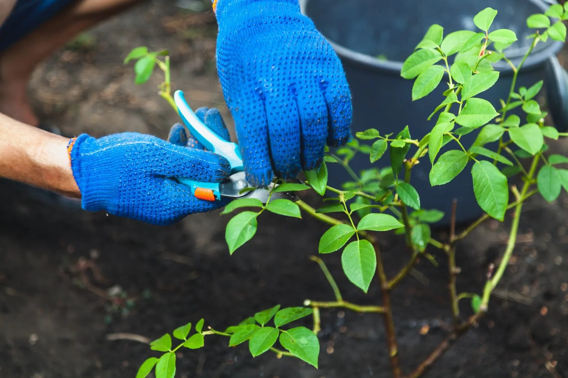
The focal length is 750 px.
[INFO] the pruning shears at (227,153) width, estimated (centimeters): 6.1
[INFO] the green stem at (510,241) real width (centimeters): 0.7
